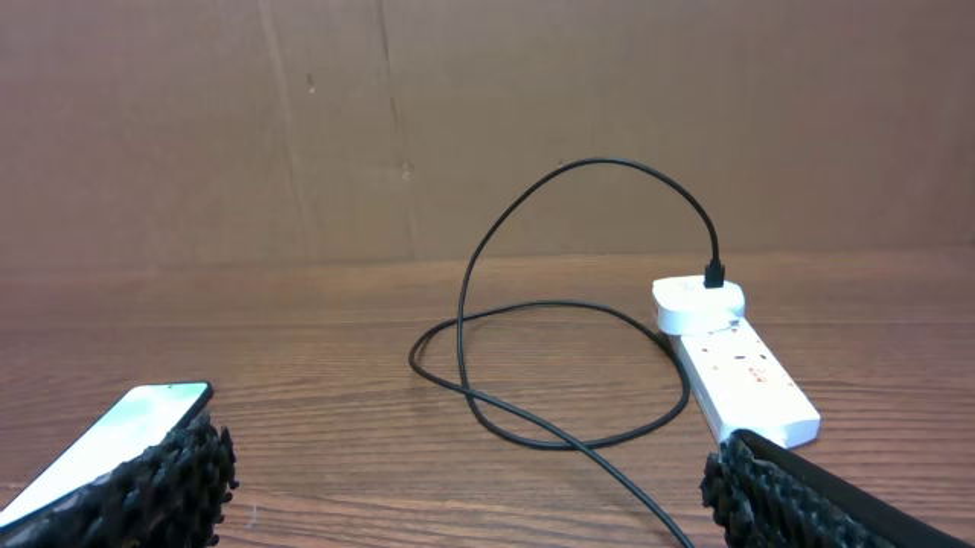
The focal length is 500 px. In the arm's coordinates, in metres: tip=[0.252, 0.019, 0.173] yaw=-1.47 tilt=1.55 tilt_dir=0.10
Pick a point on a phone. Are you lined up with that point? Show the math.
Phone: pixel (157, 408)
Spot straight below the gripper: below the image
Offset right in the image ≈ -0.282 m
Offset up in the image ≈ 0.238 m
Image right, in the arm's axes = (cos(yaw), sin(yaw)) = (cos(-1.47), sin(-1.47)) = (0.101, -0.995)
Image up, in the arm's axes = (-sin(yaw), cos(yaw)) = (0.995, 0.101)
Move = offset right · image right + offset up · image up = -0.282 · (0.101, -0.995) + 0.238 · (0.995, 0.101) = (0.208, 0.305) m
New position = tip + move = (0.252, 0.019) + (0.208, 0.305) = (0.460, 0.324) m
Length of the move = √(0.208² + 0.305²) = 0.369 m
Lined up (within 0.02 m)? 0.369 ≥ 0.02, so no
